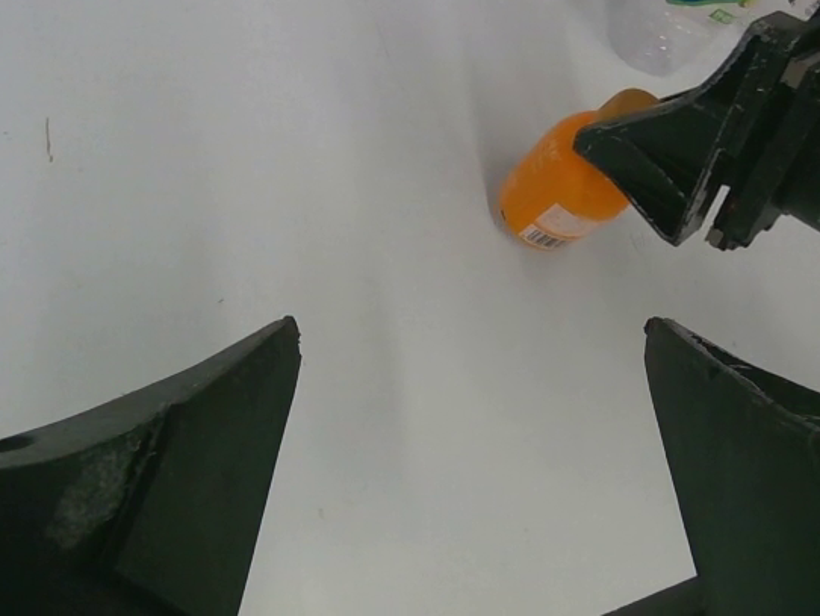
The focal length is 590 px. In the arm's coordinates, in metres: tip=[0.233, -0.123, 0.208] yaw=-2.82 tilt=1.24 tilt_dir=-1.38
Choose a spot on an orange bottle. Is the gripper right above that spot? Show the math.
Orange bottle: pixel (557, 199)
Spot straight below the gripper: (344, 402)
Error right in the picture ≈ 0.101 m
Error up in the picture ≈ 0.110 m
Picture right, in the arm's axes = (cos(yaw), sin(yaw)) = (cos(-2.82), sin(-2.82)) = (-0.949, -0.316)
Picture up, in the arm's axes = (-sin(yaw), cos(yaw)) = (0.316, -0.949)
Move = error right * picture right + error up * picture up = 0.101 * (-0.949, -0.316) + 0.110 * (0.316, -0.949) = (-0.061, -0.136) m
New position = tip + move = (0.233, -0.123) + (-0.061, -0.136) = (0.172, -0.259) m
Length of the move = sqrt((-0.061)^2 + (-0.136)^2) = 0.149 m
Lined up (within 0.02 m)? 0.149 >= 0.02, so no
